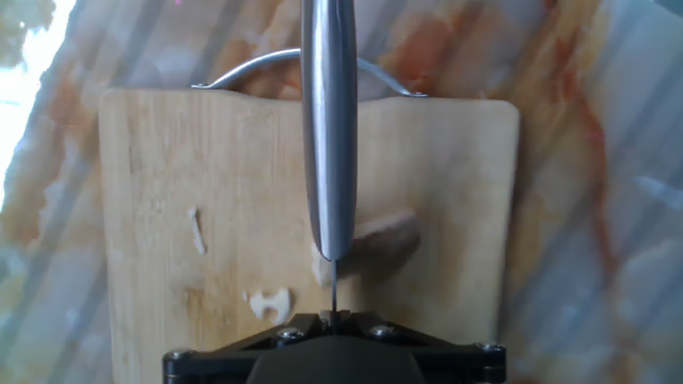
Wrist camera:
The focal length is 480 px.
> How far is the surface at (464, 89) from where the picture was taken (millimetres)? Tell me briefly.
Along the camera's viewing axis, the surface at (464, 89) is 278 mm out.
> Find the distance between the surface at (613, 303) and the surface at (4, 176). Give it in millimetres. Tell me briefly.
The surface at (613, 303) and the surface at (4, 176) are 384 mm apart.
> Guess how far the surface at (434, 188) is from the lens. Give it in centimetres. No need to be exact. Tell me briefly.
Relative to the camera, the surface at (434, 188) sits at a depth of 27 cm.
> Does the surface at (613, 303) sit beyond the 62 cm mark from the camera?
no
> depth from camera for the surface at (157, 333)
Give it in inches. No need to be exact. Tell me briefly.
The z-distance from the camera to the surface at (157, 333) is 12 in.
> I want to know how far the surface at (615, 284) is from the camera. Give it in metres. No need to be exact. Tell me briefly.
From the viewpoint of this photo, the surface at (615, 284) is 0.30 m away.
